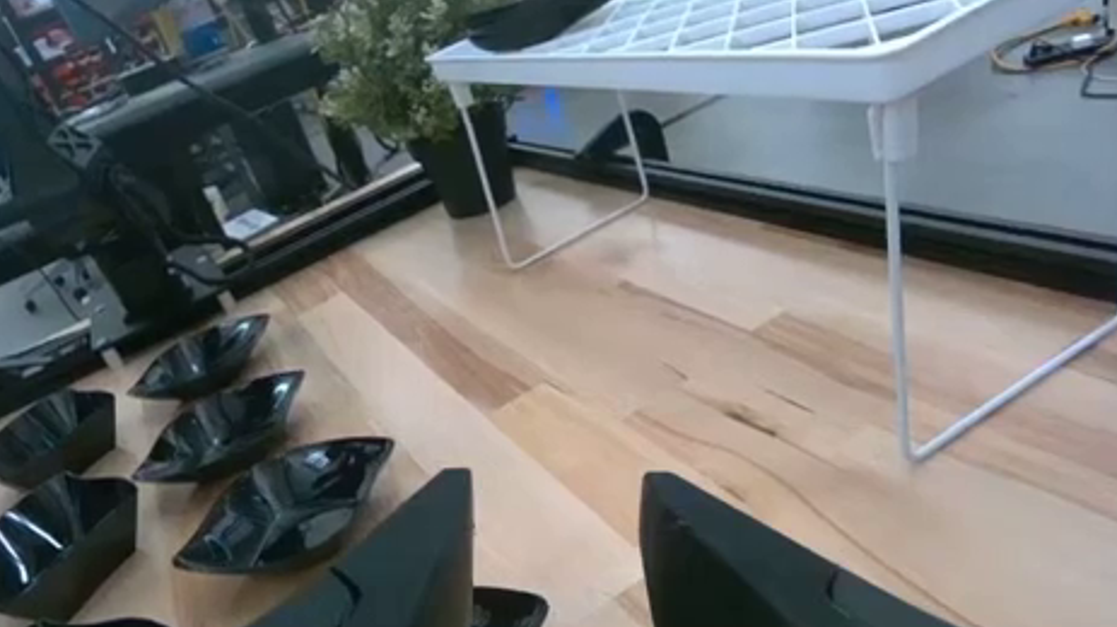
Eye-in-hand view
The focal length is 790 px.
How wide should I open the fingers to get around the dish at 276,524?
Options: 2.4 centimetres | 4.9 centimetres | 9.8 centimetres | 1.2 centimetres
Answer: 9.8 centimetres
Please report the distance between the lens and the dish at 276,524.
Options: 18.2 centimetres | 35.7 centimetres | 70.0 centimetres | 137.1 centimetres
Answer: 35.7 centimetres
